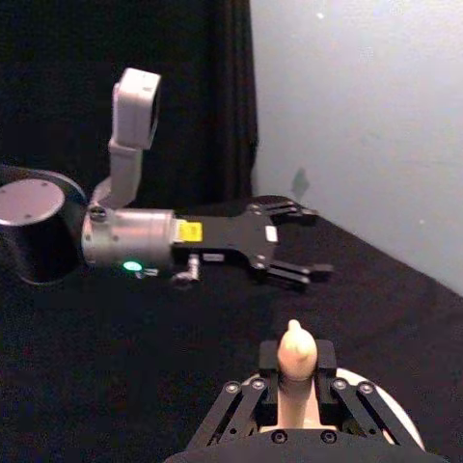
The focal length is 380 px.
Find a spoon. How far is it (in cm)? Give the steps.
Position in the image: (295, 356)
Endpoints: (281, 373), (312, 373)
Span in pixels = 312 - 281 = 31 px
True span ~ 1.2 cm
Depth = focal length * true span / span in pixels = 380 * 1.2 / 31 = 14.7 cm
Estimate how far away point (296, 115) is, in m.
0.794
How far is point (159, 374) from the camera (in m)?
0.377
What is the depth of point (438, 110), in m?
0.501
